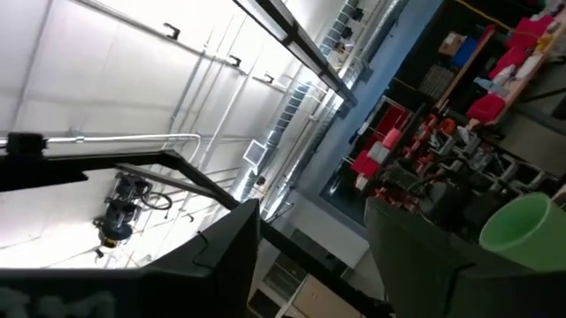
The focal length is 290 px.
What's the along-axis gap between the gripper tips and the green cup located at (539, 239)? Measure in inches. Approximately 6.0 inches.
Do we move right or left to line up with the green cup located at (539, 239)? The green cup located at (539, 239)? right.
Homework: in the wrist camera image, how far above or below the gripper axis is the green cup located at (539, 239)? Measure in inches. Estimate: 4.9 inches down.
